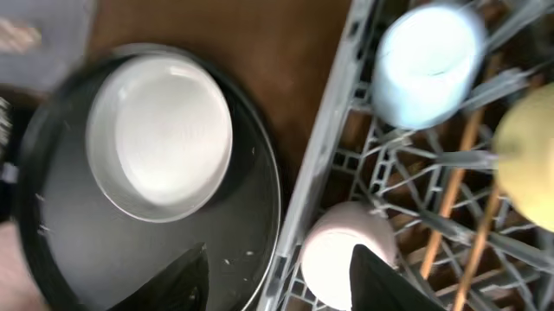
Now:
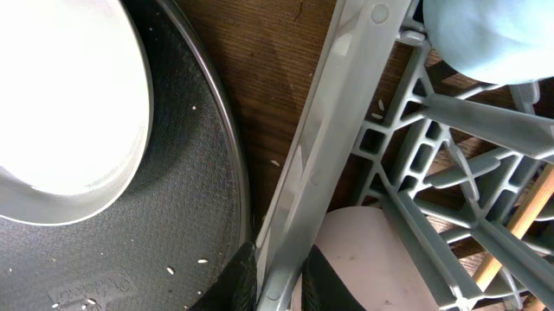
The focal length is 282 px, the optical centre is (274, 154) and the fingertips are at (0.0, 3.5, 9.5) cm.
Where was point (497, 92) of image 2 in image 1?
[416, 136]
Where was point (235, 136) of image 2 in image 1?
[277, 169]
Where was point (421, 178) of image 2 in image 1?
[383, 184]
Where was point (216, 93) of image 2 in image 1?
[267, 143]
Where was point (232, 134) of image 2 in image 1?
[275, 168]
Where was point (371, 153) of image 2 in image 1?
[352, 170]
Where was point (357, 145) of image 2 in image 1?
[344, 166]
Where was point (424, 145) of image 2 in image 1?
[382, 165]
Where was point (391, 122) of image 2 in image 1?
[362, 152]
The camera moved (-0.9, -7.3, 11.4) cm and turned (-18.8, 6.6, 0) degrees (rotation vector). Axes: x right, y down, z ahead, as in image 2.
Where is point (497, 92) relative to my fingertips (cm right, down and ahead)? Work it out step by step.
In image 1: (416, 136)
Lens distortion: small
With the camera's turn undone = (416, 136) rotated by (18.8, -6.6, 0) degrees = (386, 41)
Shift in x = 386 − 497 = -111 px
Pixels from centre = 386 − 274 = 112 px
Depth = (focal length × move right − pixels from centre × move ahead) / shift = (282 × (-0.9) − 112 × 11.4) / (-111) = (-253.8 − 1276.8) / (-111) = -1530.6 / (-111) = 13.8 cm
Right of the camera ≈ 11.1 cm
Down from the camera ≈ -3.1 cm
From the fingertips = (right, down, depth) − fingertips = (11.1, -3.1, 13.8) − (0.0, 3.5, 9.5) = (11.1, -6.6, 4.3) cm
Would the fingertips close on that exact spot? no
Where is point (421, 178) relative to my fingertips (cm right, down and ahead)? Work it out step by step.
In image 1: (383, 184)
Lens distortion: small
With the camera's turn undone = (383, 184) rotated by (18.8, -6.6, 0) degrees = (349, 91)
Shift in y = 91 − 178 = -87 px
Pixels from centre = 91 − 154 = -63 px
Depth = (focal length × move down − pixels from centre × move ahead) / shift = (282 × (-7.3) − (-63) × 11.4) / (-87) = (-2058.6 − (-718.2)) / (-87) = -1340.4 / (-87) = 15.4 cm
Right of the camera = (x − centre x) × depth / focal length = (421 − 274) × 15.4 / 282 = 8.0 cm
Down from the camera = (y − centre y) × depth / focal length = (178 − 154) × 15.4 / 282 = 1.3 cm
From the fingertips = (right, down, depth) − fingertips = (8.0, 1.3, 15.4) − (0.0, 3.5, 9.5) = (8.0, -2.2, 5.9) cm
Would the fingertips close on that exact spot? no
